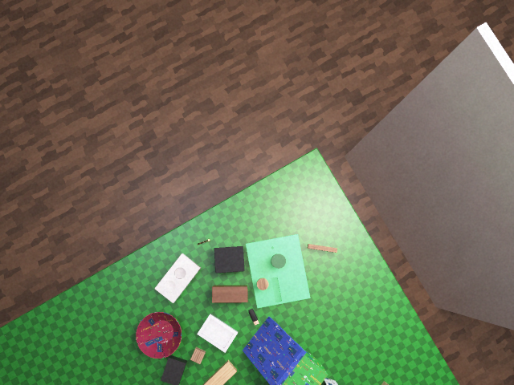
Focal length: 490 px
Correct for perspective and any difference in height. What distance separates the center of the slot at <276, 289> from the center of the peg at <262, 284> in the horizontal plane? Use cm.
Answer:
3.4
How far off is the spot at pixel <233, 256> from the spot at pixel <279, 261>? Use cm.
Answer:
10.4
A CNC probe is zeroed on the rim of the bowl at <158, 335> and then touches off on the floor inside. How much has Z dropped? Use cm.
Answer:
4.2
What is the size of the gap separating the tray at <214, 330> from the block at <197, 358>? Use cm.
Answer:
2.3
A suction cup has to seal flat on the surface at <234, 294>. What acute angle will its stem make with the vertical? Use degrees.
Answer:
0
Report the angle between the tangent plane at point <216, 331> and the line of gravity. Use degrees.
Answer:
90
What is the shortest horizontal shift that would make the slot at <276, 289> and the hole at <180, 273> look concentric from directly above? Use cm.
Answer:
21.8
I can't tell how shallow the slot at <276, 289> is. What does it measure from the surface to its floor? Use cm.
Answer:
0.7
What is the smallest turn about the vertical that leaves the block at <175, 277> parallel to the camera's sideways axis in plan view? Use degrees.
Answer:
53
